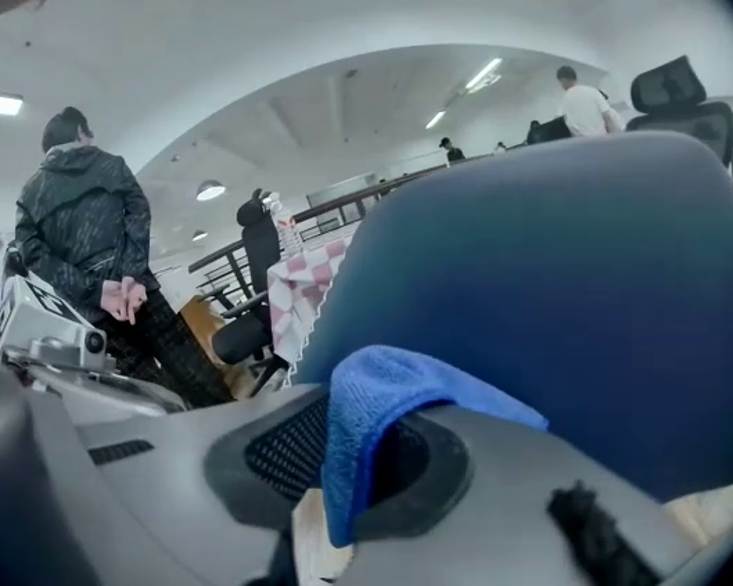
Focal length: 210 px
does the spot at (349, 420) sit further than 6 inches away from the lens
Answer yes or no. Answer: no
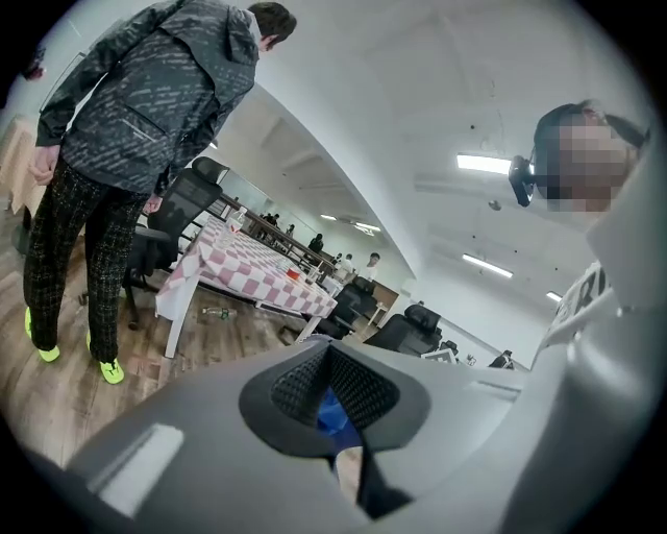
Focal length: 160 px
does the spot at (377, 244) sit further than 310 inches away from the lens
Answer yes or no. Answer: no
